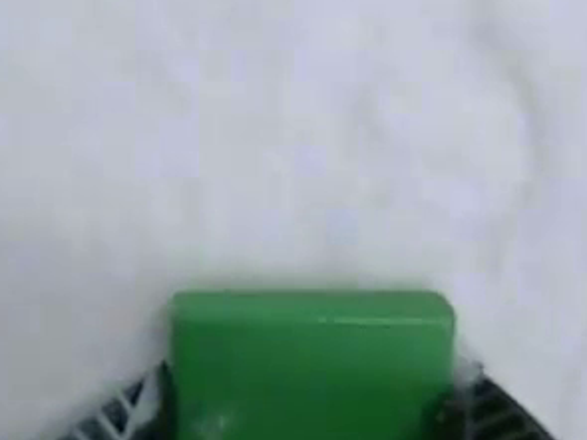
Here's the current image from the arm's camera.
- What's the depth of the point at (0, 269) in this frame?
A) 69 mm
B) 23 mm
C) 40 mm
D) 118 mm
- D
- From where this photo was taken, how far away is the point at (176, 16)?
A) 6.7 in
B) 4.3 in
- B
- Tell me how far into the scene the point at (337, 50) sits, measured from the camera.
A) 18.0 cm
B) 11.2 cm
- B
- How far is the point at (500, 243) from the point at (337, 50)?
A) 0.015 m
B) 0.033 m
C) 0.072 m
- B
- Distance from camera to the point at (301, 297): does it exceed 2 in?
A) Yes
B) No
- A
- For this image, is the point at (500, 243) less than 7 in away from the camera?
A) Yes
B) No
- A
